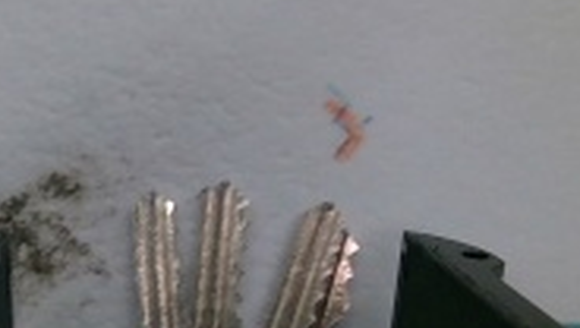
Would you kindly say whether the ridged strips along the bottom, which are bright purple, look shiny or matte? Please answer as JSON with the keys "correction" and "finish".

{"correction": "The ridged strips are not purple; they are a silvery, metallic colour.", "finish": "shiny"}

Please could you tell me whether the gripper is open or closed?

It looks open

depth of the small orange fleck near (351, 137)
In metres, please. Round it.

0.12 metres

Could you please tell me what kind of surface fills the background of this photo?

A plain, pale grey surface

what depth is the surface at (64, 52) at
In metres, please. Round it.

0.12 metres

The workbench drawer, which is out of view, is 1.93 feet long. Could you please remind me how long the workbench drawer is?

1.93 feet

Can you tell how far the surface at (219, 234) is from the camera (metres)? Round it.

0.11 metres

